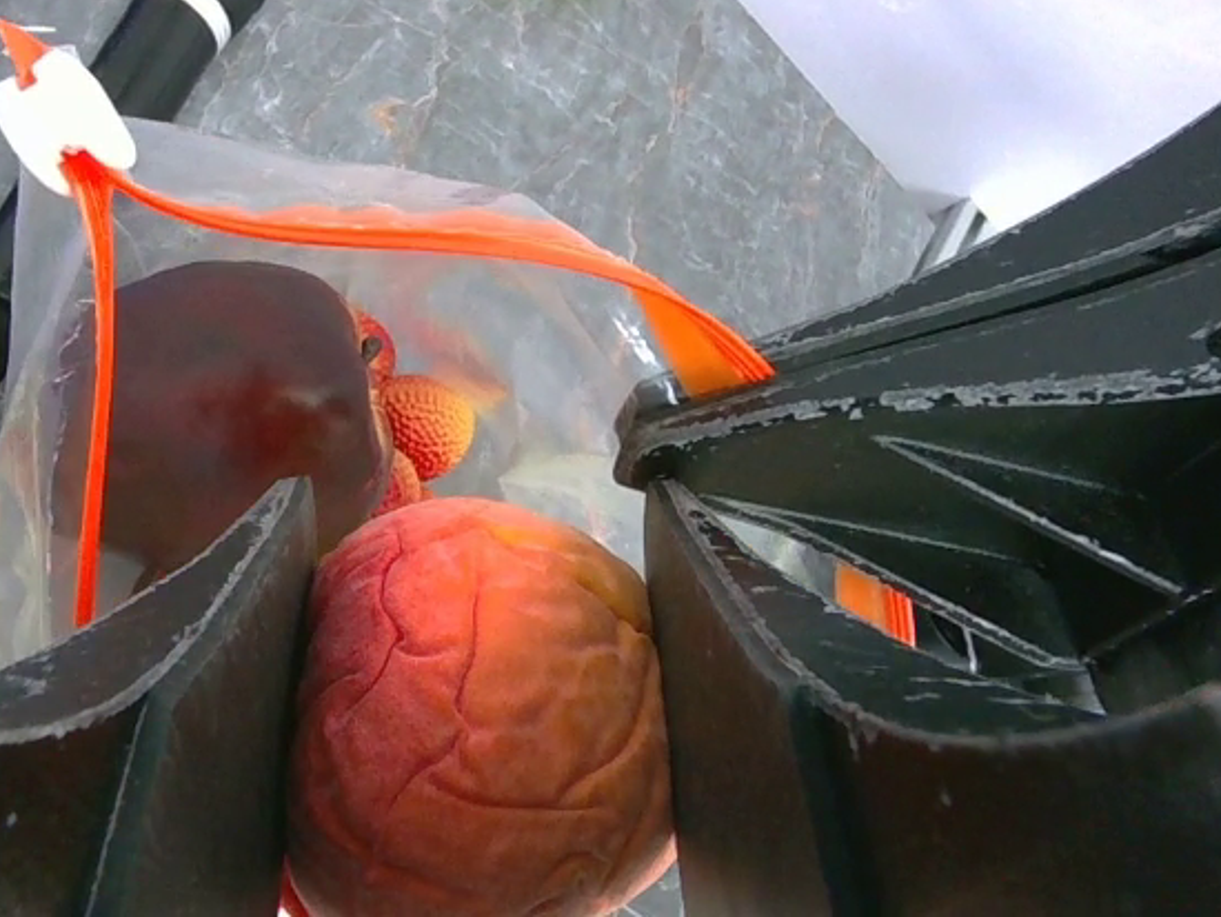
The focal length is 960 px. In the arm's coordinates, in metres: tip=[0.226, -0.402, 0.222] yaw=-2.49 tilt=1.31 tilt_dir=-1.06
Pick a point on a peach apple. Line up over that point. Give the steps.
Peach apple: pixel (478, 707)
Going straight down, the gripper lands at: (209, 657)
Error right in the image ≈ -0.017 m (as if seen from straight overhead; perspective puts the point's pixel right of the landing spot)
Error up in the image ≈ -0.032 m
Image right, in the arm's axes = (cos(yaw), sin(yaw)) = (cos(-2.49), sin(-2.49)) = (-0.795, -0.606)
Image up, in the arm's axes = (-sin(yaw), cos(yaw)) = (0.606, -0.795)
Move = error right × image right + error up × image up = -0.017 × (-0.795, -0.606) + (-0.032) × (0.606, -0.795) = (-0.006, 0.036) m
New position = tip + move = (0.226, -0.402) + (-0.006, 0.036) = (0.220, -0.366) m
Distance to move = √((-0.006)² + 0.036²) = 0.036 m
Lined up before the move (within 0.02 m)? 0.036 ≥ 0.02, so no
